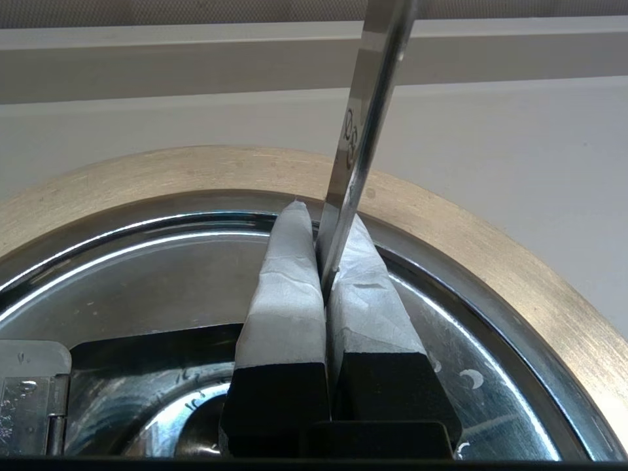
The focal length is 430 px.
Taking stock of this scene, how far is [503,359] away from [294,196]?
0.285 feet

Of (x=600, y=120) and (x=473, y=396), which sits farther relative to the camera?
(x=600, y=120)

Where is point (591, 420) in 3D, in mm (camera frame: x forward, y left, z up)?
(132, -82, -55)

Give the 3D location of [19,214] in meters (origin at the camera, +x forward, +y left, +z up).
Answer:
(0.135, 0.099, 0.007)

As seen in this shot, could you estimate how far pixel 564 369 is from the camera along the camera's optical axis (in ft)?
0.456

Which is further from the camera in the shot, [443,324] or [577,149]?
[577,149]

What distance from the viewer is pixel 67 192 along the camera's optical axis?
140 mm

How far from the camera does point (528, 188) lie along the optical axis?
188 mm

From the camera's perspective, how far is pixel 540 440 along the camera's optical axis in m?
0.129

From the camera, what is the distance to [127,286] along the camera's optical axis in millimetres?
132

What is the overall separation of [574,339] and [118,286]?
14.8cm

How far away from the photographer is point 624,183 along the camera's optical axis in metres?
0.195

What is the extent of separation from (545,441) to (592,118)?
15.4 centimetres

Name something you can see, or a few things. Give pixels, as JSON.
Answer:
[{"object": "ladle handle", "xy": [375, 98]}, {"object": "wide bronze ring", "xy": [487, 261]}]

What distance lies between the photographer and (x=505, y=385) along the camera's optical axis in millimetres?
137

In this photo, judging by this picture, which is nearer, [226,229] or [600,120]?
[226,229]

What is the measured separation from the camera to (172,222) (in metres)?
0.141
